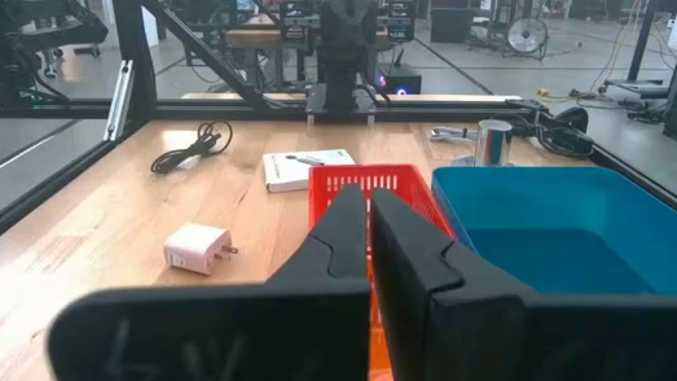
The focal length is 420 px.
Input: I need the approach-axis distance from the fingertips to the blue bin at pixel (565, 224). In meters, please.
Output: 0.285
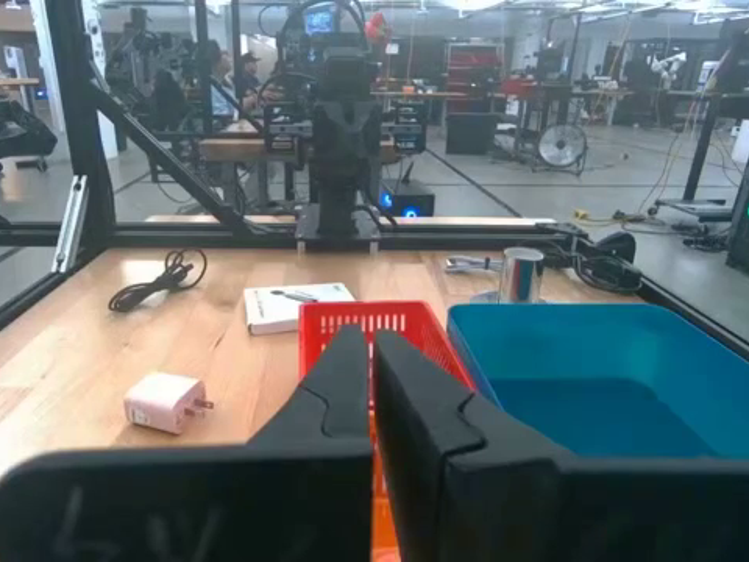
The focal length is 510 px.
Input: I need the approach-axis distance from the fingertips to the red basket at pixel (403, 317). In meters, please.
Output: 0.316
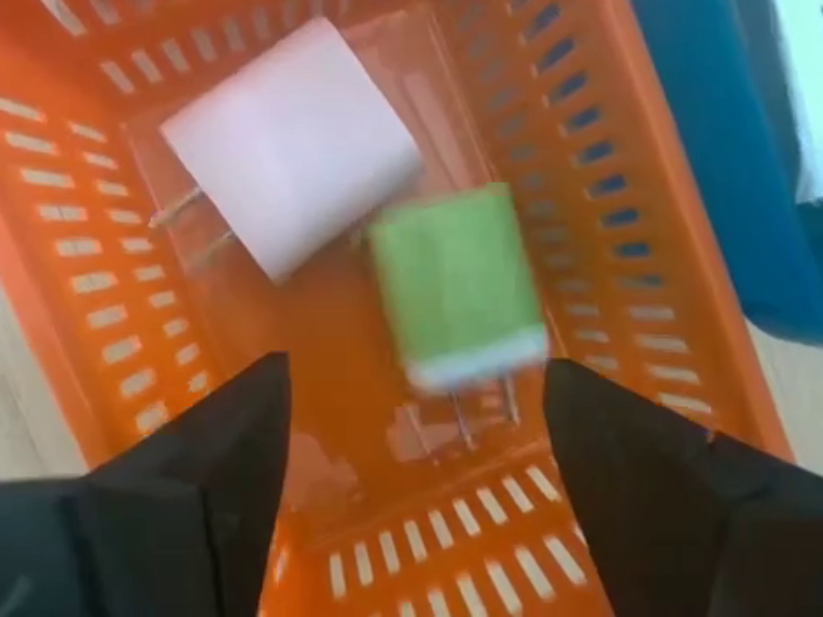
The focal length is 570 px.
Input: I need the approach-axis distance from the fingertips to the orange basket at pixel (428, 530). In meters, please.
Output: 0.019
